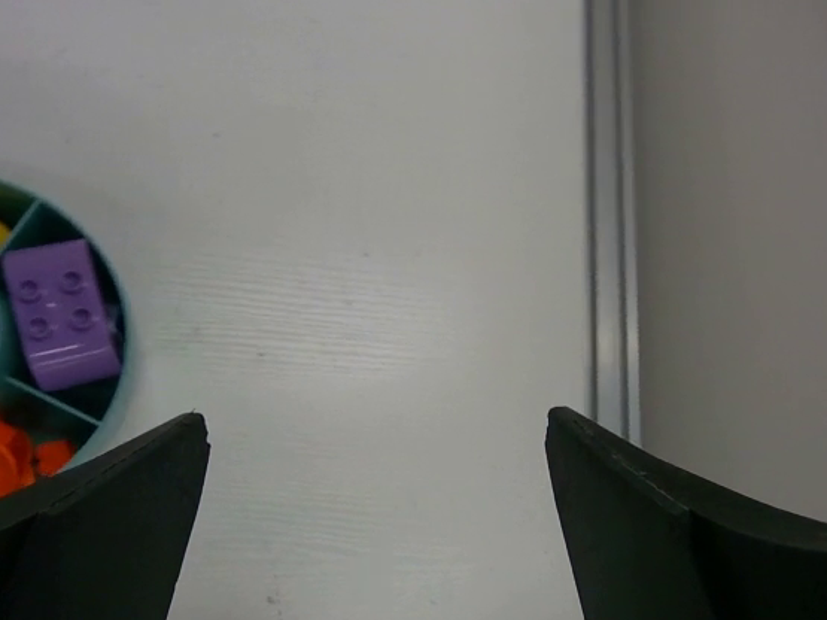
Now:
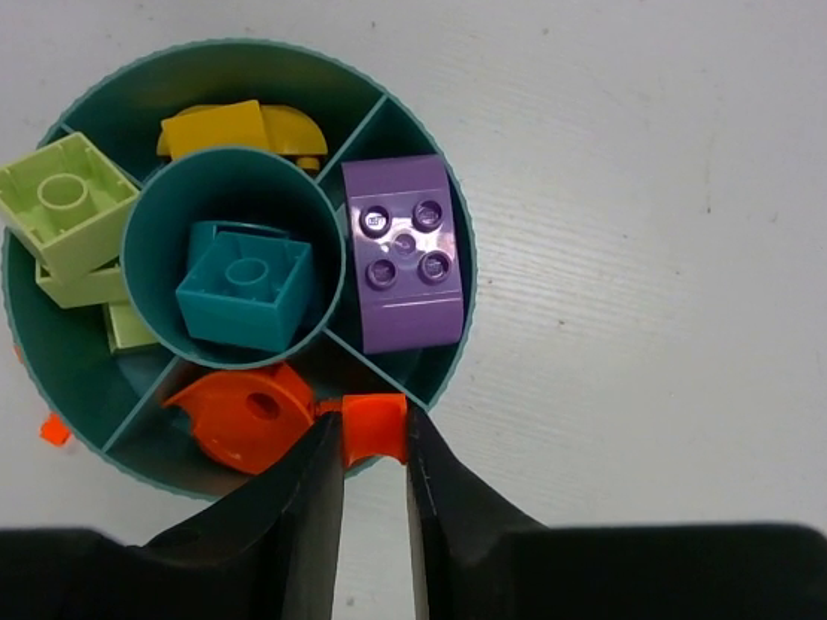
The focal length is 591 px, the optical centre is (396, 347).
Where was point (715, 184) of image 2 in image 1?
[368, 234]
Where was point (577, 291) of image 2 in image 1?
[270, 328]
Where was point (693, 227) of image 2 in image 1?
[356, 268]
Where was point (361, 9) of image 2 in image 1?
[57, 129]
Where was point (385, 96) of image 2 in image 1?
[37, 201]
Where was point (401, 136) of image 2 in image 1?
[60, 228]
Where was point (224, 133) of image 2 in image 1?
out of view
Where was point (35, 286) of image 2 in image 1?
out of view
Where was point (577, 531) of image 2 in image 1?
on the gripper
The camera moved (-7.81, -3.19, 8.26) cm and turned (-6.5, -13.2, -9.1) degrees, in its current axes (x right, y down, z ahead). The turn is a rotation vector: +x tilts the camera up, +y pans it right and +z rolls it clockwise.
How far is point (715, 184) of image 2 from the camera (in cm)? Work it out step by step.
In image 1: (368, 234)
Lens distortion: small
Without the rotation = (368, 234) rotated by (6.5, 13.2, 9.1) degrees = (531, 168)
Shift in x = 531 - 715 = -184 px
Pixels from centre = 531 - 396 = 135 px
Depth = (focal length * move right - pixels from centre * move ahead) / shift = (591 * (-7.81) - 135 * 8.26) / (-184) = (-4615.71 - 1115.1) / (-184) = -5730.81 / (-184) = 31.1 cm
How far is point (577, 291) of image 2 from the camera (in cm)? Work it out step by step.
In image 1: (270, 328)
Lens distortion: small
Without the rotation = (270, 328) rotated by (6.5, 13.2, 9.1) degrees = (417, 253)
Shift in x = 417 - 577 = -160 px
Pixels from centre = 417 - 396 = 21 px
Depth = (focal length * move right - pixels from centre * move ahead) / shift = (591 * (-7.81) - 21 * 8.26) / (-160) = (-4615.71 - 173.46) / (-160) = -4789.17 / (-160) = 29.9 cm
